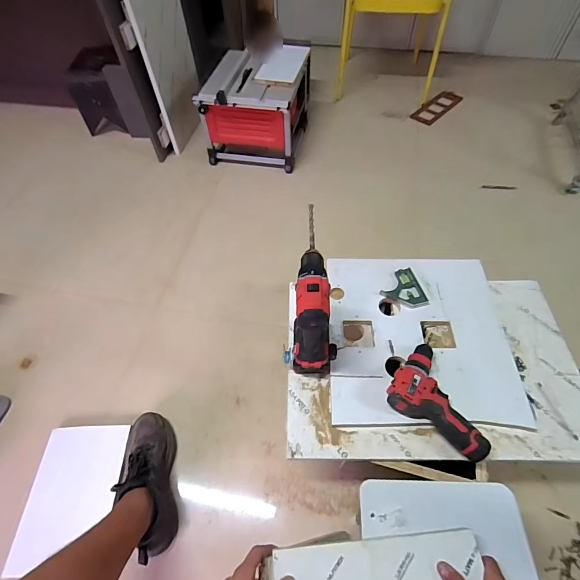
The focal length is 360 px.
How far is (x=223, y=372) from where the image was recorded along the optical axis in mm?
991

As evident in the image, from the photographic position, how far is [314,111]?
1680 millimetres

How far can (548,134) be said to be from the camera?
1.466 m

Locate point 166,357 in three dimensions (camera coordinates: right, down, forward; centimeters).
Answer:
(-34.9, 19.2, 101.1)

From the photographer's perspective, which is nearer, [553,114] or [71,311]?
[71,311]

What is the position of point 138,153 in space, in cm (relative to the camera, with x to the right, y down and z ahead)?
(-70.8, -63.6, 166.4)

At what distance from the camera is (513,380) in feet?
2.328

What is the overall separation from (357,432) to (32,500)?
73.2cm

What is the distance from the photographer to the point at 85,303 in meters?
1.113

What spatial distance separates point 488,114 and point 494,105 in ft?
0.338

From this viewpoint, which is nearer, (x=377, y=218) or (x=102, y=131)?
(x=377, y=218)

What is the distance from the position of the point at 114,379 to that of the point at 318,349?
61.2cm

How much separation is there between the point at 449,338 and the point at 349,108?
130.3 centimetres

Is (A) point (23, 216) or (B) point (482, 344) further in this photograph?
(A) point (23, 216)

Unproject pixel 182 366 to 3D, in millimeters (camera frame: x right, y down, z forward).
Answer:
(-303, 215, 1002)

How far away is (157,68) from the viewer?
127.8cm

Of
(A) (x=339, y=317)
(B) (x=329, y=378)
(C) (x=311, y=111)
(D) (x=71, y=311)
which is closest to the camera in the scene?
(B) (x=329, y=378)

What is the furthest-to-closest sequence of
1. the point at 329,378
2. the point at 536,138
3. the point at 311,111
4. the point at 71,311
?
1. the point at 311,111
2. the point at 536,138
3. the point at 71,311
4. the point at 329,378

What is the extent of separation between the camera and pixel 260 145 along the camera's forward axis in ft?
4.554

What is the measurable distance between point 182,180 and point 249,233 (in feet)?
1.548

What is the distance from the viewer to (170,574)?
719mm

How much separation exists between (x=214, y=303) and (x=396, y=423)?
2.196 feet

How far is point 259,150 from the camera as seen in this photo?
146.9cm
